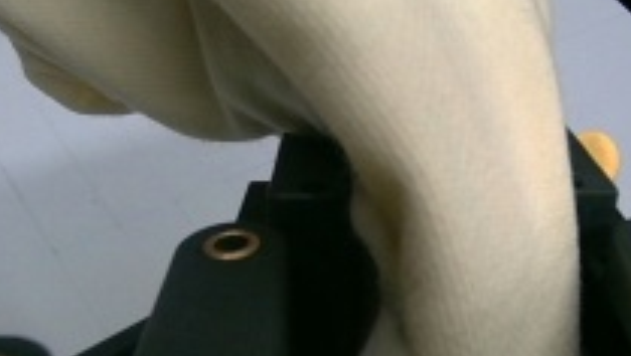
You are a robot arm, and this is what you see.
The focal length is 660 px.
The front-to-back separation from point (514,7) back to point (569,37) is 43.9 centimetres.
The front-to-back separation from point (526,1) back to point (113,239) is 22.2 centimetres.
From the lens, point (318,55) is about 7.3 centimetres away.
By my estimate, point (421,89) is 7.4 centimetres from the camera.
